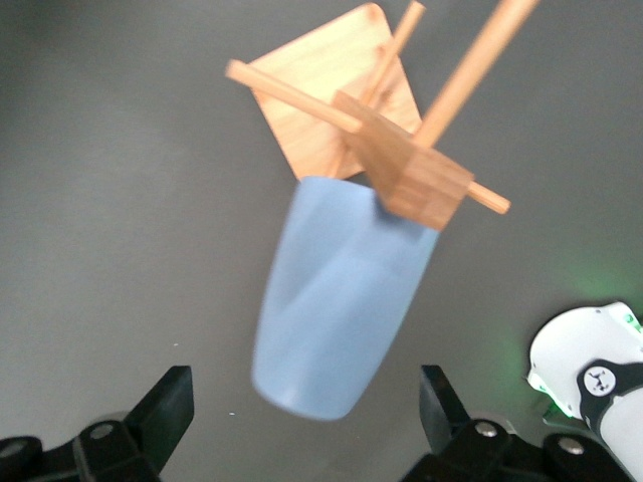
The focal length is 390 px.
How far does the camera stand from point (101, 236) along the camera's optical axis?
1.618 ft

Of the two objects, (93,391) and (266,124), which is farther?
(93,391)

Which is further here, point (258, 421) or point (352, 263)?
point (258, 421)

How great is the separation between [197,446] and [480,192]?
2.134ft

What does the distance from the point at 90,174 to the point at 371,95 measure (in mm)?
339

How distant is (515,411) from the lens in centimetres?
67.0

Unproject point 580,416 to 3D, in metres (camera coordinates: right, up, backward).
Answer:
(0.344, -0.234, -0.518)

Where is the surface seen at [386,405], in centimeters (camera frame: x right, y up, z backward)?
(10.4, -27.2, -64.8)

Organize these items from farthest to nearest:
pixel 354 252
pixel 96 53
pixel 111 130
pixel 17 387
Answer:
pixel 17 387
pixel 111 130
pixel 96 53
pixel 354 252

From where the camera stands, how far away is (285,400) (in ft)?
0.580

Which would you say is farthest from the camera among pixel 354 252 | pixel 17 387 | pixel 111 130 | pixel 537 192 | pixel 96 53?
pixel 17 387

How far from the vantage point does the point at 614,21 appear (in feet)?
1.386

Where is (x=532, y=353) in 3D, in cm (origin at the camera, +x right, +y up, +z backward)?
(32.3, -17.3, -59.7)

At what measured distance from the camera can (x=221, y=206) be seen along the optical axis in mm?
486

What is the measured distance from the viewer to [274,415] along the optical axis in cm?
64.2

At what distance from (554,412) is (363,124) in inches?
26.30

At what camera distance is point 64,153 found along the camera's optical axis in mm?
447

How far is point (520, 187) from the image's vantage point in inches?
19.57

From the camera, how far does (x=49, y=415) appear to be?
0.615 meters

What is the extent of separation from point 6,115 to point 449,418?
0.535m

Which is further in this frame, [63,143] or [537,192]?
[537,192]

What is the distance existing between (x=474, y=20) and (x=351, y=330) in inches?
15.68

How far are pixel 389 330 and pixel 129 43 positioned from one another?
410mm
